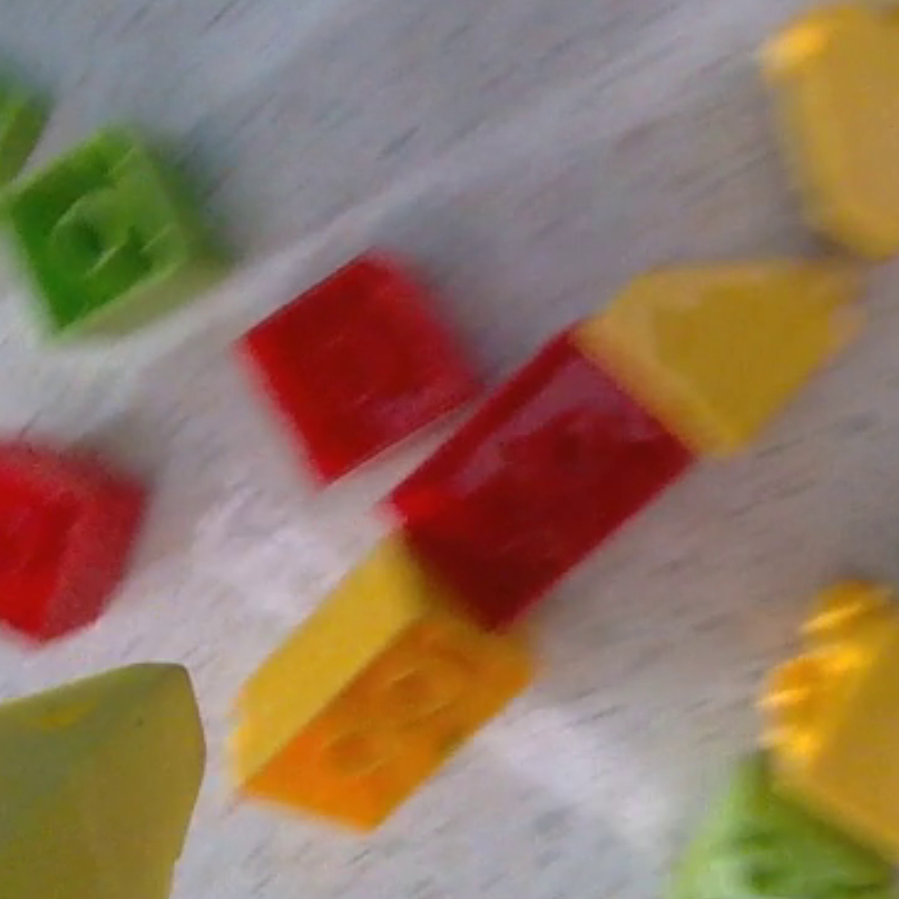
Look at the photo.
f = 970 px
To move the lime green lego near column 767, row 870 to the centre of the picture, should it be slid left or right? left
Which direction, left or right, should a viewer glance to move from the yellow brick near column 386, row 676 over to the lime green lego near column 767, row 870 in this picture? right
